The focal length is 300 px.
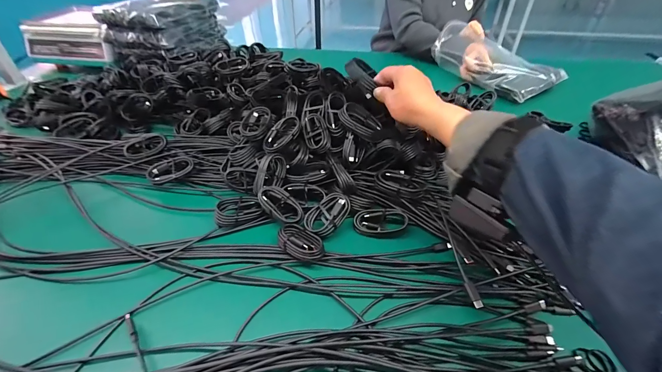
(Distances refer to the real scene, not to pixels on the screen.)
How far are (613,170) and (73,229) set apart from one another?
0.624 metres

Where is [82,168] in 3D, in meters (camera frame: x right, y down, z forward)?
(-0.448, -0.031, 0.542)

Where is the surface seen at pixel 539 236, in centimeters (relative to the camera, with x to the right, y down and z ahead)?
(17.0, 4.1, 24.5)

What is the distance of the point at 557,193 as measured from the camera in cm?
23.2

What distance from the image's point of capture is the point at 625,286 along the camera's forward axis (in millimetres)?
173

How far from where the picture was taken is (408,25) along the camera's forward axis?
1025 mm

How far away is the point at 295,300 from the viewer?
487 mm

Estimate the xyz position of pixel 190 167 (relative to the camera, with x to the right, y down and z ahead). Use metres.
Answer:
(-0.240, -0.032, 0.513)

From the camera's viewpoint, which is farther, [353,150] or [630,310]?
[353,150]

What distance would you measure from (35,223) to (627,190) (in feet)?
2.272

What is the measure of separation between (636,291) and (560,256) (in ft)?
0.191

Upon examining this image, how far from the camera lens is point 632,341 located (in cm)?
16.7

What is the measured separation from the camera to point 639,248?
0.179 meters

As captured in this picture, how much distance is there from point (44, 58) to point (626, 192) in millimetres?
1405

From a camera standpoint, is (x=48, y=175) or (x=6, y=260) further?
(x=48, y=175)

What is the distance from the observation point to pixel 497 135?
283 mm

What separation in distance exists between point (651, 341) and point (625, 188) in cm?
9.7

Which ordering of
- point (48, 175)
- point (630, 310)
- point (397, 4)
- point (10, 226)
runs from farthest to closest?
point (397, 4) → point (48, 175) → point (10, 226) → point (630, 310)

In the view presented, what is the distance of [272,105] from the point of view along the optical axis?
0.603m

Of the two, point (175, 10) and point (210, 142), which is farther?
point (175, 10)

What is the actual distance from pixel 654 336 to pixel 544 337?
0.606ft

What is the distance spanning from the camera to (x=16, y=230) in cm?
44.2

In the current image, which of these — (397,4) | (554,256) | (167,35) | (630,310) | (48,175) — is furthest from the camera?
(397,4)
